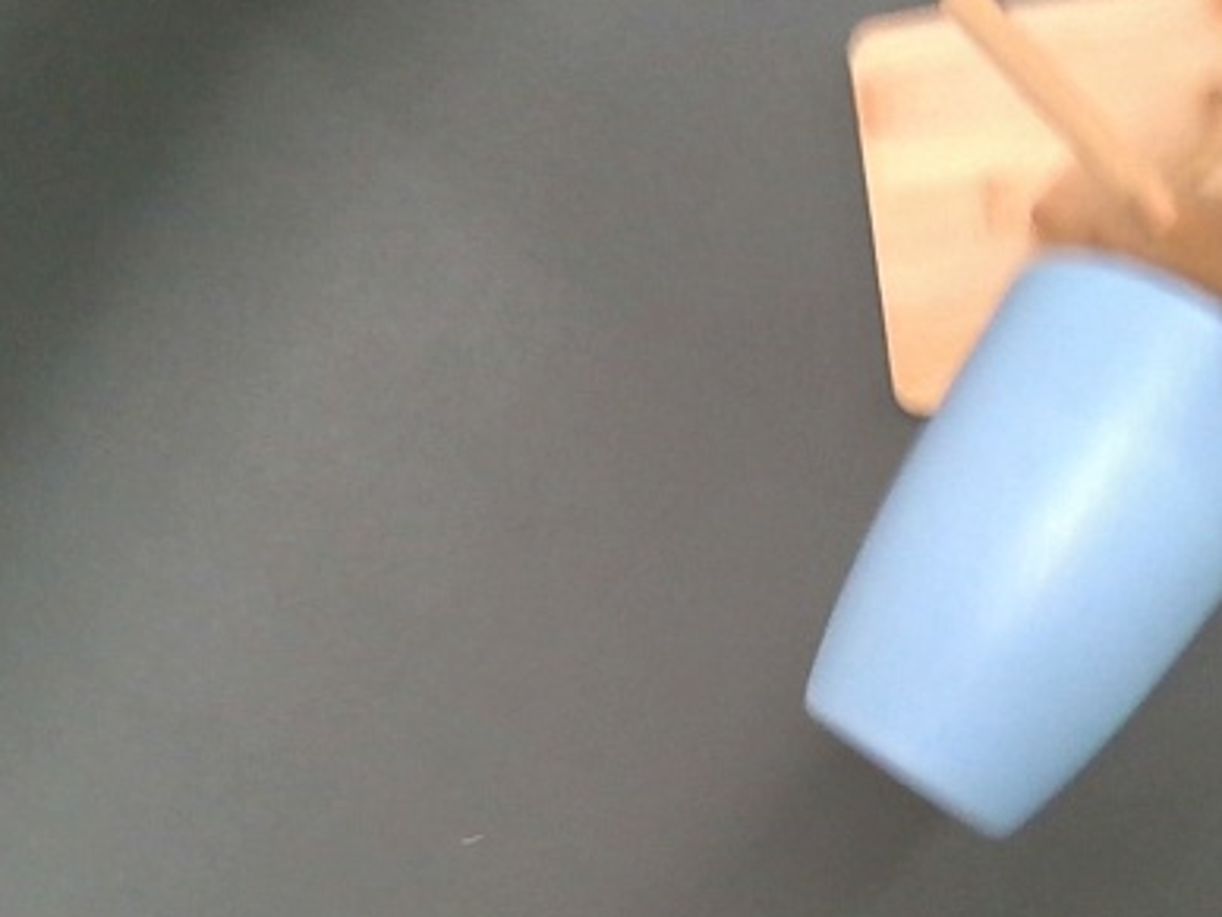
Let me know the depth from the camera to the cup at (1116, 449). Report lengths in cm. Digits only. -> 23.0
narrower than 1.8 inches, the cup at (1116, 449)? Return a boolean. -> false
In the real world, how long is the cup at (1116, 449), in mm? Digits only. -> 110
